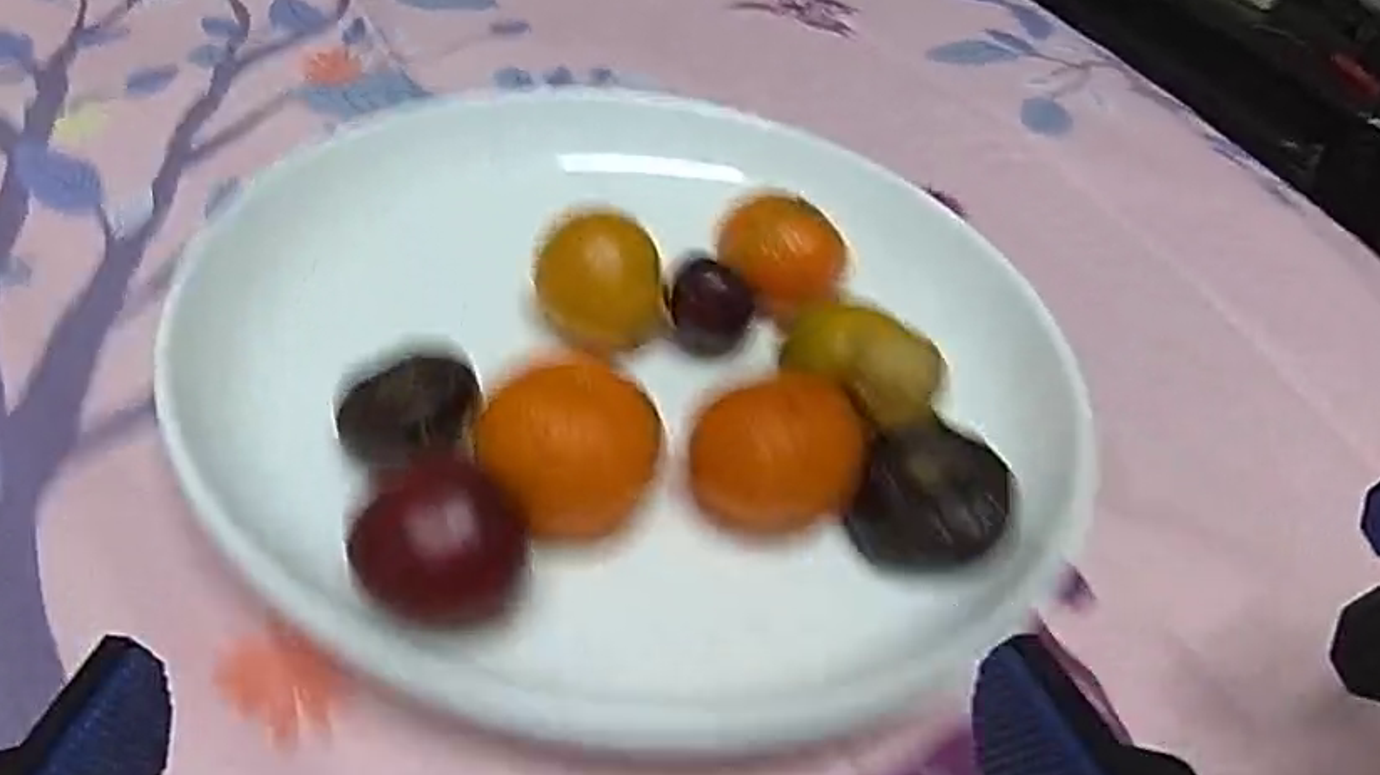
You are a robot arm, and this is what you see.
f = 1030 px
If a curtain were drawn across the photo starting from the right edge, would the dark cherry at column 437, row 548 be hidden before the centre is?
Answer:
no
The dark cherry at column 437, row 548 never gets reached by a sideways scan starting at the image centre if the scan goes which way, left or right?
Answer:
right
